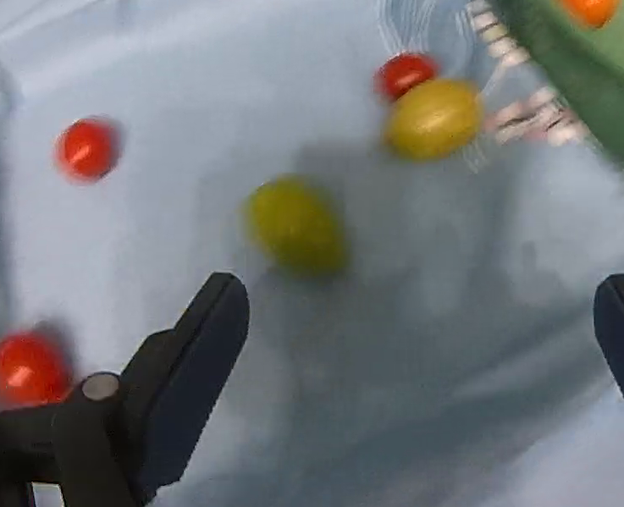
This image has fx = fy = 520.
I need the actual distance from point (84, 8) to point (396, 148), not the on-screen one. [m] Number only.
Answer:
0.195
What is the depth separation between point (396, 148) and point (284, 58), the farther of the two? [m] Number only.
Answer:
0.039
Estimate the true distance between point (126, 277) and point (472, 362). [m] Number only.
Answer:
0.148
